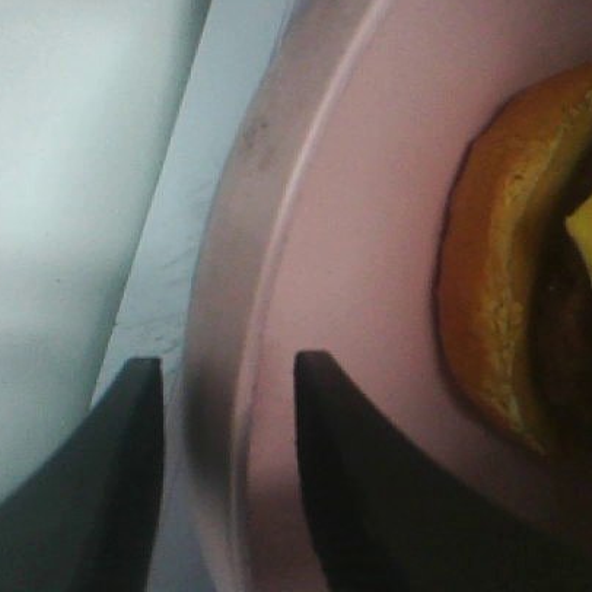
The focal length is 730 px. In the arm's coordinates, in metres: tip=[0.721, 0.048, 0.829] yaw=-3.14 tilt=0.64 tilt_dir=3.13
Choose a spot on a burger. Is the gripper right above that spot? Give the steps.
Burger: pixel (562, 296)
Going straight down, the gripper lands at: (34, 253)
Gap right in the image: about 0.102 m
Gap up in the image: about -0.009 m
Image right, in the arm's axes = (cos(yaw), sin(yaw)) = (cos(-3.14), sin(-3.14)) = (-1.000, -0.002)
Image up, in the arm's axes = (-sin(yaw), cos(yaw)) = (0.002, -1.000)
Move = gap right * image right + gap up * image up = 0.102 * (-1.000, -0.002) + (-0.009) * (0.002, -1.000) = (-0.102, 0.009) m
Goal = tip + move = (0.721, 0.048) + (-0.102, 0.009) = (0.619, 0.057) m
Length of the move = sqrt((-0.102)^2 + 0.009^2) = 0.102 m
Lined up (within 0.02 m)? 0.102 >= 0.02, so no
